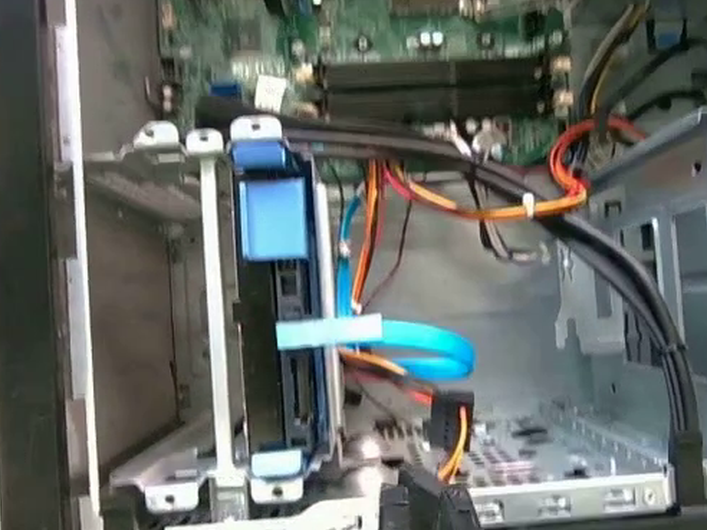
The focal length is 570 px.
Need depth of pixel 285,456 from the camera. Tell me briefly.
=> Close to 7.4 in.
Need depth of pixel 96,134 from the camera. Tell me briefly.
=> Close to 10.3 in.
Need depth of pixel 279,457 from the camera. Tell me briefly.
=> Close to 7.4 in.
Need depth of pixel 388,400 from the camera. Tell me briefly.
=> Close to 13.6 in.
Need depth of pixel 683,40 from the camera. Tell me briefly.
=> Close to 13.9 in.
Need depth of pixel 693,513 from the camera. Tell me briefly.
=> Close to 6.9 in.
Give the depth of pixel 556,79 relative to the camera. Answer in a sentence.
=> The camera is 12.8 in from pixel 556,79.
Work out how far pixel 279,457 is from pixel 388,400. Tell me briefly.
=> Around 6.4 in, point to point.
